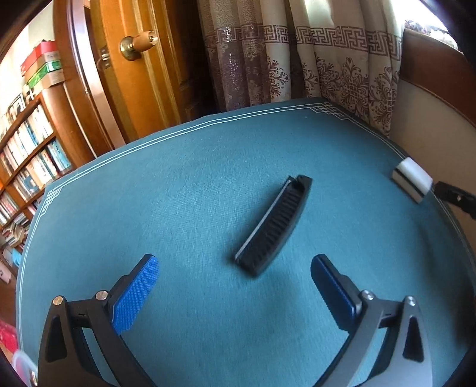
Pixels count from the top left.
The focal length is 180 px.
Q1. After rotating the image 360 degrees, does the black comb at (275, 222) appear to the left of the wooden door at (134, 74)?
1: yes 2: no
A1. 2

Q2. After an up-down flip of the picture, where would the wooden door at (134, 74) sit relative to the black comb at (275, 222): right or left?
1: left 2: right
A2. 1

